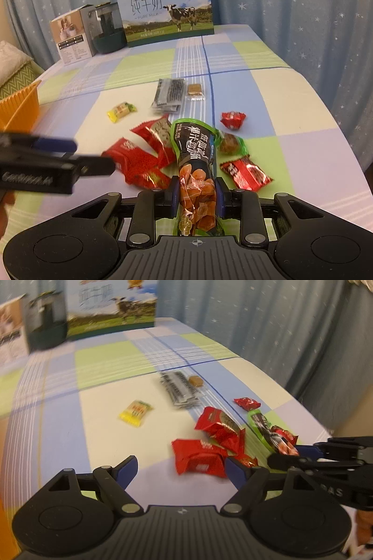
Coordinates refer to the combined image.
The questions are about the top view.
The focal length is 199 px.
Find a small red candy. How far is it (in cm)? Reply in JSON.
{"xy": [233, 120], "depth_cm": 23.1}
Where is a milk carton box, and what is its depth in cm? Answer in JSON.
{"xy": [166, 9], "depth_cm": 48.9}
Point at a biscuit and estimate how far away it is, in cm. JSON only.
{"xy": [195, 90], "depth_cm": 30.3}
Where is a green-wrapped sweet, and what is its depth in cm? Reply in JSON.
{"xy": [229, 144], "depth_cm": 20.9}
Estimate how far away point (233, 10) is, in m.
0.64
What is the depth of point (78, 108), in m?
0.34
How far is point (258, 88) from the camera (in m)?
0.30
